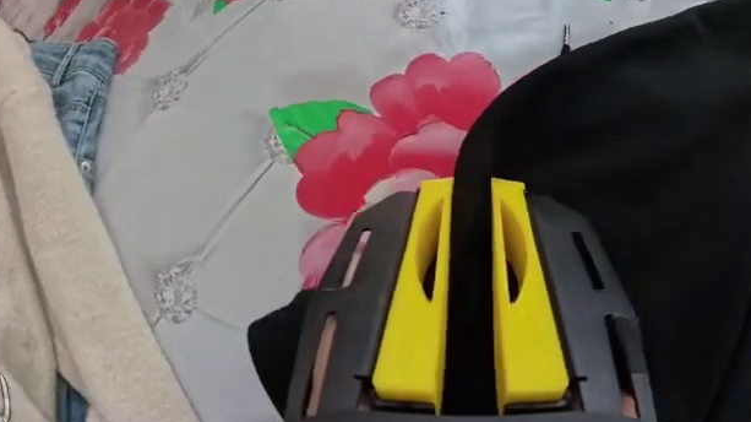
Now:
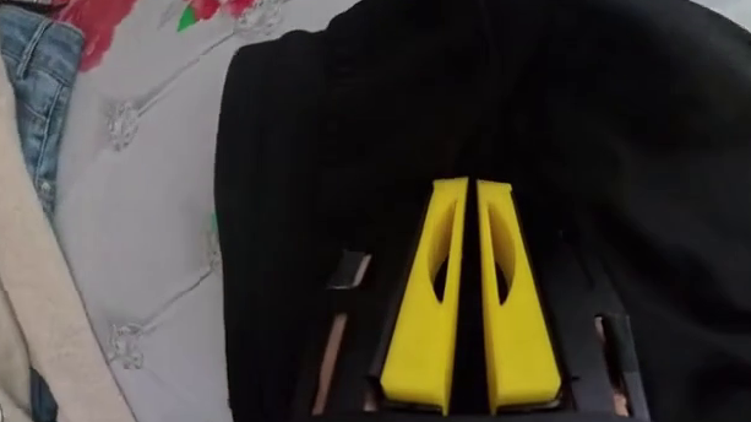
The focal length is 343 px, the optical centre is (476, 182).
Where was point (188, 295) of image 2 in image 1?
[245, 200]
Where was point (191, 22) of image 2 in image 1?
[224, 5]
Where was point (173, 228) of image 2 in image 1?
[229, 144]
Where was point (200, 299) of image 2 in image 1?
[259, 198]
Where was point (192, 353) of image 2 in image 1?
[254, 261]
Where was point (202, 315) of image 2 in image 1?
[264, 212]
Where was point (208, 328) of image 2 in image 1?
[272, 222]
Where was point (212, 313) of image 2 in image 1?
[275, 204]
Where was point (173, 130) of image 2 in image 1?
[222, 72]
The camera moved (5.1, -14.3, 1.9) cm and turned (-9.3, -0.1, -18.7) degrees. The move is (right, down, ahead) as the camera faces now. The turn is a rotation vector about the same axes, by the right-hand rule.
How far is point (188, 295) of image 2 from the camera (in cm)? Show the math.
In image 1: (245, 200)
Lens distortion: too large to triangulate
Depth ≈ 17.1 cm
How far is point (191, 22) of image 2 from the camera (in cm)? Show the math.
In image 1: (224, 5)
Lens distortion: too large to triangulate
Depth ≈ 18.4 cm
